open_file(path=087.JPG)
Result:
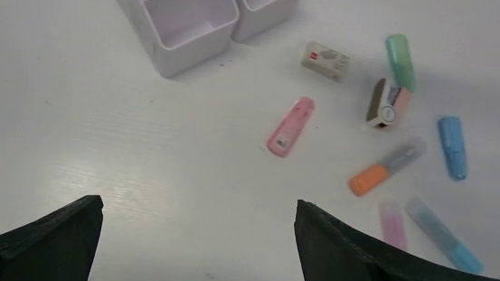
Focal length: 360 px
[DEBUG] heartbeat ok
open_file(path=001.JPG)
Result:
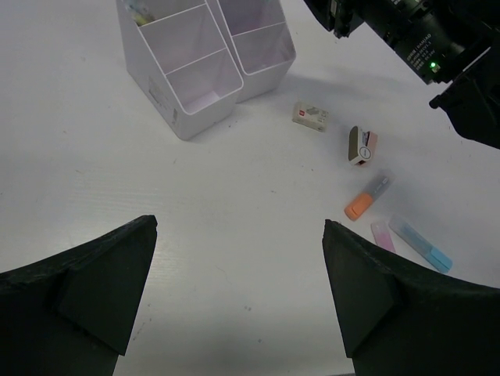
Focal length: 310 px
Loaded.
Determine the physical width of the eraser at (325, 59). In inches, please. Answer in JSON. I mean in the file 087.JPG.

{"answer_in": 1.4}

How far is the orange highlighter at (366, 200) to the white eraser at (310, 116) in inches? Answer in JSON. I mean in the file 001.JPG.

{"answer_in": 6.1}

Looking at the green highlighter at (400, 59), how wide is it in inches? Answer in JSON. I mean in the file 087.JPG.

{"answer_in": 1.1}

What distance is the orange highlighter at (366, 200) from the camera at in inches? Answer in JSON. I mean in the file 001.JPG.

{"answer_in": 18.2}

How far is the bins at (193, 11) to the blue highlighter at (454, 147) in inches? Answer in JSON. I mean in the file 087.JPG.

{"answer_in": 14.7}

